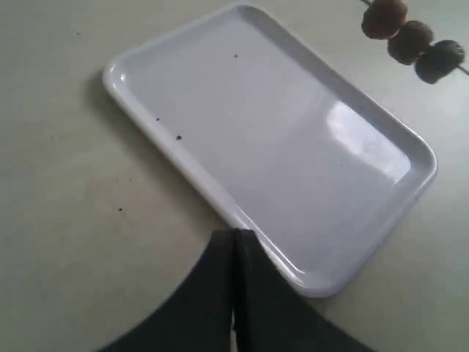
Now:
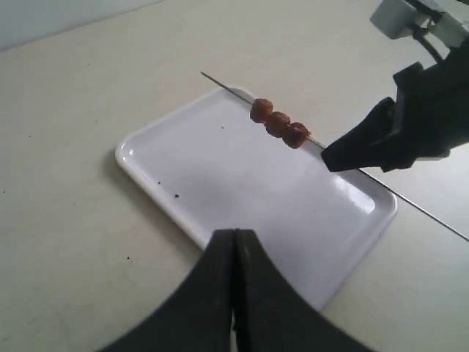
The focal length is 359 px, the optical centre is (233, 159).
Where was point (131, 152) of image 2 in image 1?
[123, 77]
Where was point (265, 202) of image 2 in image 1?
[285, 152]
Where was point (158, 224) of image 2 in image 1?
[157, 170]
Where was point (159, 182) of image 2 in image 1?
[157, 119]
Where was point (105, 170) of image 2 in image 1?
[91, 99]
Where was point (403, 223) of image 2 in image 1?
[440, 186]
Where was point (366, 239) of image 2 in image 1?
[399, 203]
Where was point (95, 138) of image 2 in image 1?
[78, 56]
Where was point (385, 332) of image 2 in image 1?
[416, 311]
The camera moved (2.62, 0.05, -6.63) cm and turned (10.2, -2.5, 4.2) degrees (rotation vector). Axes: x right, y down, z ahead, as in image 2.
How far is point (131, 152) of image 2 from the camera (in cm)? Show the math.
Match in image 1: (123, 77)
Lens distortion: small
With the camera's turn undone = (123, 77) rotated by (-10.2, 2.5, -4.2) degrees = (139, 150)
Parallax in x = 139 - 131 = 8 px, too small to triangulate
Estimated depth ≈ 39.5 cm
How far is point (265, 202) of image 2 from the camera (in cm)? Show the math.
Match in image 1: (285, 152)
Lens distortion: small
With the camera's turn undone = (285, 152) rotated by (-10.2, 2.5, -4.2) degrees = (304, 212)
Parallax in x = 304 - 265 = 39 px
Pixels from centre = 304 - 233 = 71 px
Depth = (focal length · move right - pixels from centre · move ahead) / parallax = (359 · 2.62 - 71 · (-6.63)) / 39 = (940.58 - (-470.73)) / 39 = 1411.31 / 39 = 36.2 cm
